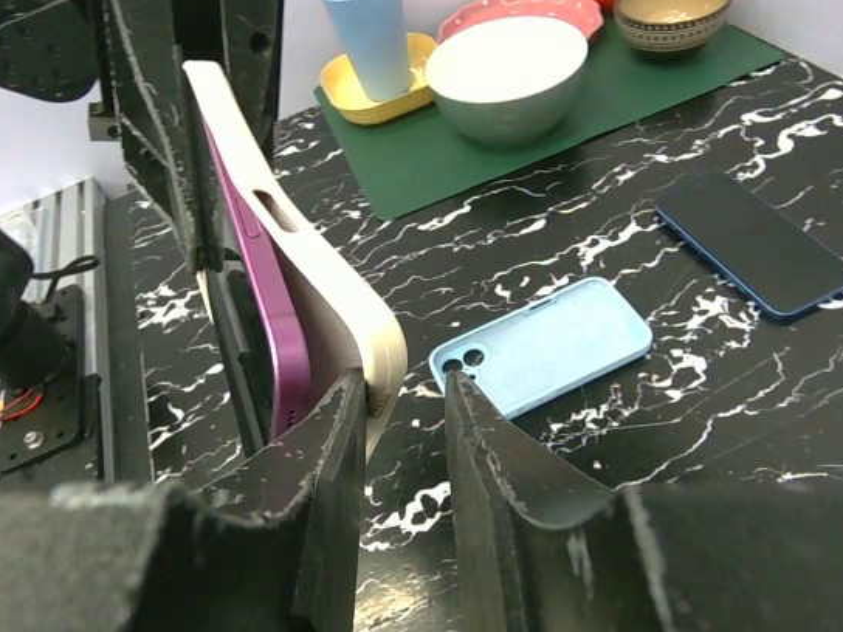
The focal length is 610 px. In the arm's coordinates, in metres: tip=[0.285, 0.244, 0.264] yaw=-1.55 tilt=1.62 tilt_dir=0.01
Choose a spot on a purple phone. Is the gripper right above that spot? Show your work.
Purple phone: at (278, 313)
Going straight down, the gripper lands at: (406, 383)
Offset right in the image ~ -0.022 m
Offset up in the image ~ 0.000 m
Image right, in the arm's axes = (cos(yaw), sin(yaw)) = (cos(-1.55), sin(-1.55)) = (0.021, -1.000)
Image up, in the arm's axes = (-sin(yaw), cos(yaw)) = (1.000, 0.021)
Move = offset right * image right + offset up * image up = -0.022 * (0.021, -1.000) + 0.000 * (1.000, 0.021) = (0.000, 0.022) m
Target = tip + move = (0.285, 0.244) + (0.000, 0.022) = (0.285, 0.266) m
Distance to move = sqrt(0.000**2 + 0.022**2) = 0.022 m
Lined up (within 0.02 m)? 0.022 >= 0.02, so no
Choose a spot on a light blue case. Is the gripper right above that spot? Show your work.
Light blue case: at (543, 350)
Going straight down, the gripper lands at: (406, 383)
Offset right in the image ~ 0.050 m
Offset up in the image ~ 0.190 m
Image right, in the arm's axes = (cos(yaw), sin(yaw)) = (cos(-1.55), sin(-1.55)) = (0.021, -1.000)
Image up, in the arm's axes = (-sin(yaw), cos(yaw)) = (1.000, 0.021)
Move = offset right * image right + offset up * image up = 0.050 * (0.021, -1.000) + 0.190 * (1.000, 0.021) = (0.191, -0.046) m
Target = tip + move = (0.285, 0.244) + (0.191, -0.046) = (0.476, 0.198) m
Distance to move = sqrt(0.191**2 + (-0.046)**2) = 0.196 m
Lined up (within 0.02 m)? 0.196 >= 0.02, so no
